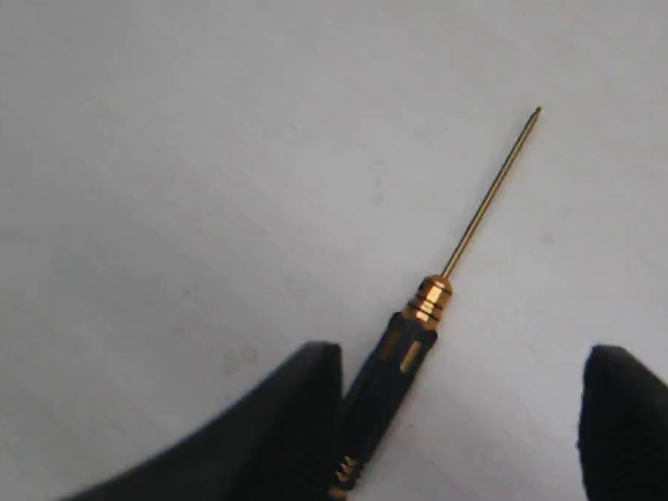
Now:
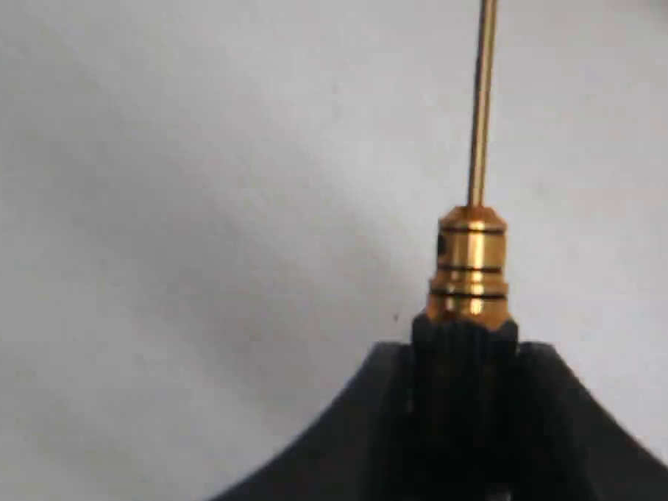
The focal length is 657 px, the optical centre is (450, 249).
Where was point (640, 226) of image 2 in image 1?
[614, 286]
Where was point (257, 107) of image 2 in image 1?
[332, 225]
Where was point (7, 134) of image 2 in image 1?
[170, 258]
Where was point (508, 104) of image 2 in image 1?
[505, 207]
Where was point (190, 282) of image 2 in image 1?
[290, 350]
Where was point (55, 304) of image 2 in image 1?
[199, 372]
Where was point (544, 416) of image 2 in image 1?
on the gripper
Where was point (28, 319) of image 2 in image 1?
[180, 384]
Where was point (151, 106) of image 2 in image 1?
[263, 231]
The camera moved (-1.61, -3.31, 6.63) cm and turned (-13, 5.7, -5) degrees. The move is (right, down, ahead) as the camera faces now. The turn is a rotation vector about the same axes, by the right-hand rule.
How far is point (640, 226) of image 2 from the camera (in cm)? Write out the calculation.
In image 1: (614, 286)
Lens distortion: small
With the camera's turn undone = (614, 286) rotated by (13, -5.7, 5) degrees = (550, 148)
Parallax in x = 550 - 640 = -90 px
Pixels from centre = 550 - 450 = 100 px
Depth = (focal length * move right - pixels from centre * move ahead) / parallax = (657 * (-1.61) - 100 * 6.63) / (-90) = (-1057.77 - 663) / (-90) = -1720.77 / (-90) = 19.1 cm
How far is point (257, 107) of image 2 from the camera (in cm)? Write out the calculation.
In image 1: (332, 225)
Lens distortion: small
With the camera's turn undone = (332, 225) rotated by (13, -5.7, 5) degrees = (267, 55)
Parallax in y = 55 - 107 = -52 px
Pixels from centre = 55 - 249 = -194 px
Depth = (focal length * move down - pixels from centre * move ahead) / parallax = (657 * (-3.31) - (-194) * 6.63) / (-52) = (-2174.67 - (-1286.22)) / (-52) = -888.45 / (-52) = 17.1 cm
